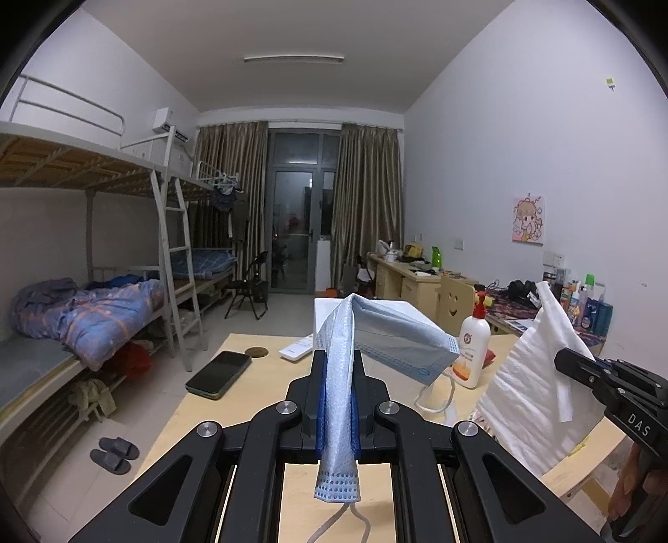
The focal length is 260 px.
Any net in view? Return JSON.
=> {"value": false}
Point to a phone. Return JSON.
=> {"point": [219, 374]}
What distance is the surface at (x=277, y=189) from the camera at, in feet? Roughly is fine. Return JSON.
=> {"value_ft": 12}
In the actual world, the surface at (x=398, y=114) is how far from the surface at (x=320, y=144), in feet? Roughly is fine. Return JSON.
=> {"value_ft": 5}
